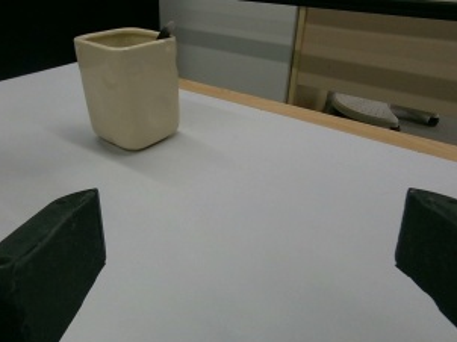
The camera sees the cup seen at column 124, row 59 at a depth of 29.3 cm.
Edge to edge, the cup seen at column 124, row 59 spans 9.6 cm.
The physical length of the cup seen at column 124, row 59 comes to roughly 13.4 cm.
